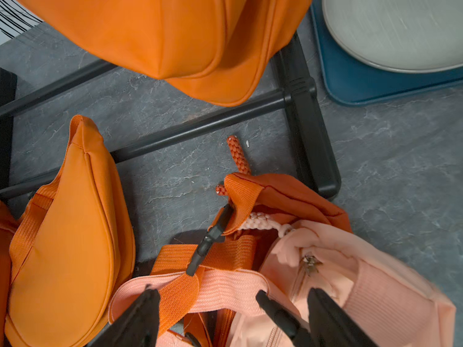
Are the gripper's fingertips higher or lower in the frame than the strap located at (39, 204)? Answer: lower
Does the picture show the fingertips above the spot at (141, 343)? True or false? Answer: true
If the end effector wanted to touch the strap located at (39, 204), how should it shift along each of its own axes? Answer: left 12.6 inches, down 3.6 inches, forward 8.6 inches
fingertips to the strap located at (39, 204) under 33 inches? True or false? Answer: true
